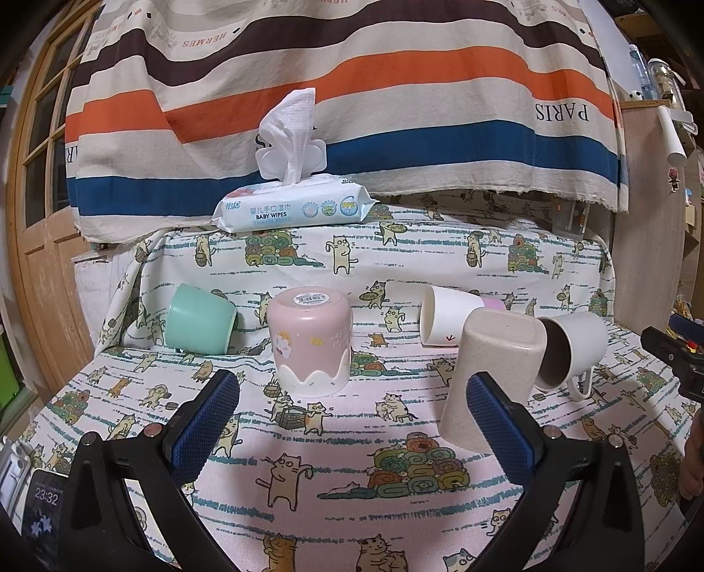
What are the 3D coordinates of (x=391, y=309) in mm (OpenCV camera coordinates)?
(60, 23, 394)

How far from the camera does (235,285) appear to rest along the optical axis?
0.368m

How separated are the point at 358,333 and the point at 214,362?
20.2cm

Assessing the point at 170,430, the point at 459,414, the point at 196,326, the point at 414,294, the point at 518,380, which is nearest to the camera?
the point at 170,430

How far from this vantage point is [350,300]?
37.8cm

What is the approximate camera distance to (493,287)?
15.38 inches

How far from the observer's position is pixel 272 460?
17.7 centimetres

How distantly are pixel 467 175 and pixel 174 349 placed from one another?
0.513 metres

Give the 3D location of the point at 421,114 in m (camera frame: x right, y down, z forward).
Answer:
(0.110, -0.279, 0.344)

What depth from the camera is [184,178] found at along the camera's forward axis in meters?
0.331

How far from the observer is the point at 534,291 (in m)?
0.410

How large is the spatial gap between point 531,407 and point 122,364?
51.3 cm

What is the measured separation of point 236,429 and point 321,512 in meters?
0.110

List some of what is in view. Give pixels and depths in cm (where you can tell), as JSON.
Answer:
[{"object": "pink cup", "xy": [311, 341], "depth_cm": 23.6}, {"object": "striped fabric", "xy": [352, 88], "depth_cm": 33.1}, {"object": "green cup", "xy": [200, 319], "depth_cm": 30.7}, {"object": "tabletop", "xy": [335, 484], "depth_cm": 16.0}, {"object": "wooden door", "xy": [40, 198]}, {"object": "beige cup", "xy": [493, 374]}]

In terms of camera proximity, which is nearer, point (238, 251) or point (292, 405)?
point (292, 405)

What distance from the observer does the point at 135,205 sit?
307mm

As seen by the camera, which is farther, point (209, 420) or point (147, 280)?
point (147, 280)

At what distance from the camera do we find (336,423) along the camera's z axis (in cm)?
22.3
